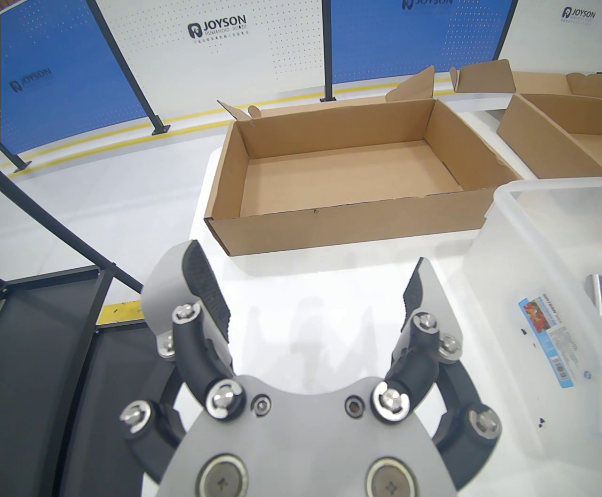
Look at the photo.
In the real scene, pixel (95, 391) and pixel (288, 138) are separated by 35.5 inches, point to point.
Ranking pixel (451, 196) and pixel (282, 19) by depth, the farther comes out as pixel (282, 19).
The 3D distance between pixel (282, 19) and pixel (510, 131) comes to 67.0 inches.
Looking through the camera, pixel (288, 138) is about 14.1 inches away.
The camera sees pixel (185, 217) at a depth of 42.8 inches.
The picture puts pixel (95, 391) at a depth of 25.0 inches.
